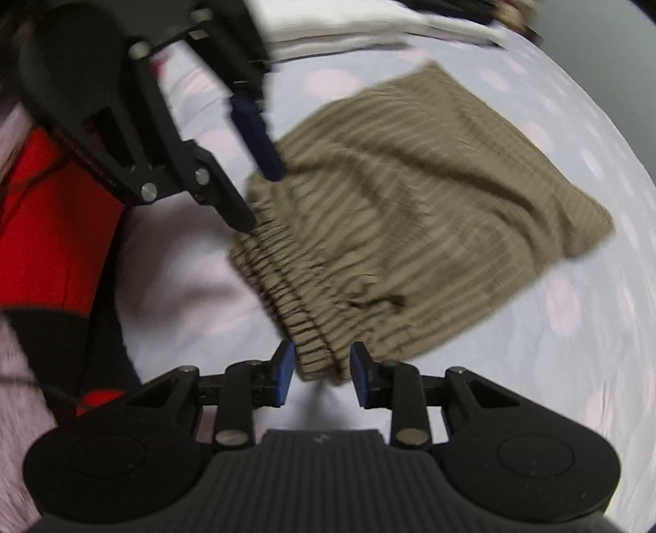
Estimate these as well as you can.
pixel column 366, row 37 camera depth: 36.4 centimetres
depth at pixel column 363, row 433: 5.8 centimetres
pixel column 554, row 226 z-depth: 27.1 centimetres
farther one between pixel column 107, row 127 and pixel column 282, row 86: pixel column 282, row 86
